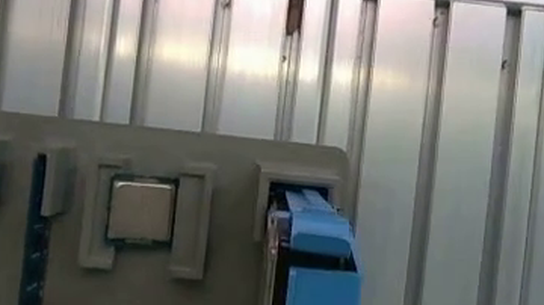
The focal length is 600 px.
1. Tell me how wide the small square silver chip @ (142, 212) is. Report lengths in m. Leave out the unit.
0.033
